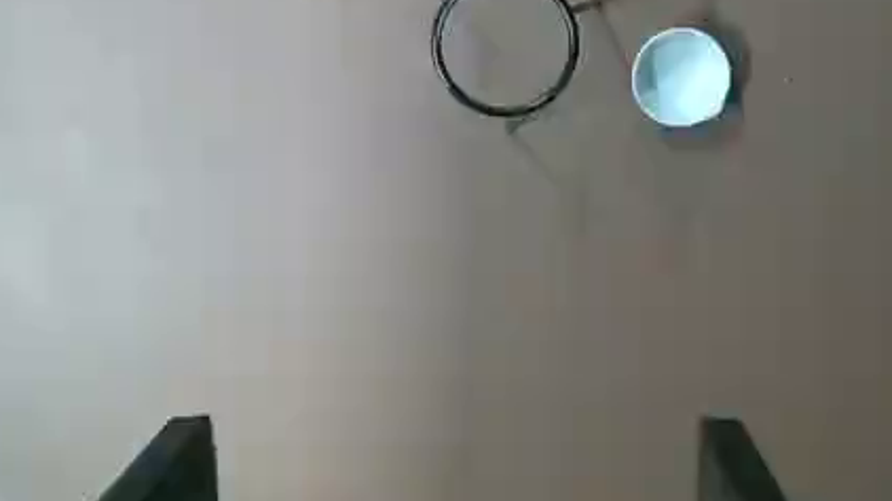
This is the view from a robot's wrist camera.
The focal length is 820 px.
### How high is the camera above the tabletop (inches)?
22.9 inches

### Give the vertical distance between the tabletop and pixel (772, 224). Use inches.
0.0 inches

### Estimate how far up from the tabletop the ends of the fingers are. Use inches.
17.2 inches

